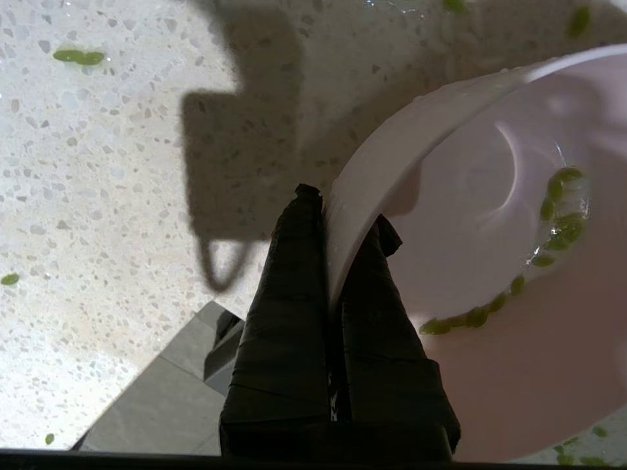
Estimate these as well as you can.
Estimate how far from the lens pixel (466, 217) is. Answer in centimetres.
17.1 centimetres

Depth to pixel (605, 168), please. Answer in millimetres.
154 millimetres

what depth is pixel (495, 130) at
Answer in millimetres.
154 millimetres

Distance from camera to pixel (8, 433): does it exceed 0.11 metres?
yes

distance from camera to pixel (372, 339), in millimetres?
84 millimetres

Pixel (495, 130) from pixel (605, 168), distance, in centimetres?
4.0 centimetres

